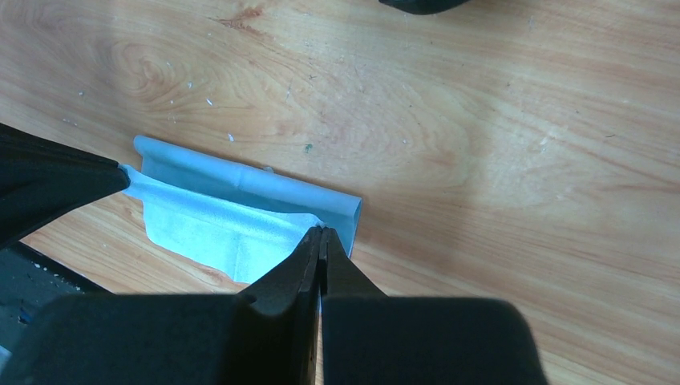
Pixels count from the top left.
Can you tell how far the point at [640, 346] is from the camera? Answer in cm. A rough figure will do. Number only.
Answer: 14
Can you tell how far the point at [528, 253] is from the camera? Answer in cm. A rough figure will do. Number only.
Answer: 14
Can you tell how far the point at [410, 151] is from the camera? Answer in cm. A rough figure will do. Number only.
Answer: 15
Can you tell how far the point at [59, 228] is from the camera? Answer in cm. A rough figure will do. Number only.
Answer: 25
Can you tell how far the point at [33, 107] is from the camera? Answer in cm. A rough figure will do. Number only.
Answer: 23
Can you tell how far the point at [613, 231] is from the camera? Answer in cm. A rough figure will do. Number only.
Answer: 13
